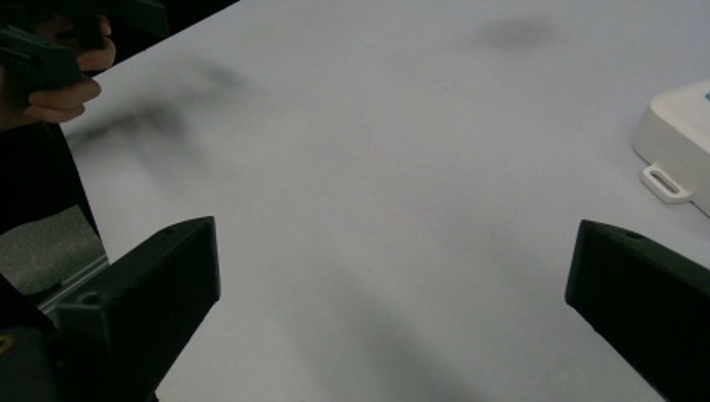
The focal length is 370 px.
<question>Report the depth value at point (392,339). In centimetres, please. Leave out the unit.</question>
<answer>16.4</answer>
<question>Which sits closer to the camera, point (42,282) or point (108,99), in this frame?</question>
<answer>point (108,99)</answer>
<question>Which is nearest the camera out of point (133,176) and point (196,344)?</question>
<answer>point (196,344)</answer>
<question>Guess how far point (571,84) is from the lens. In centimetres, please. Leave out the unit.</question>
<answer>24.0</answer>
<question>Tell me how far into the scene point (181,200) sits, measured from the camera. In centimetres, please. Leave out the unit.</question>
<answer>26.8</answer>
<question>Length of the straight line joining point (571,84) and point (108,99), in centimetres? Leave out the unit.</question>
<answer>47.2</answer>
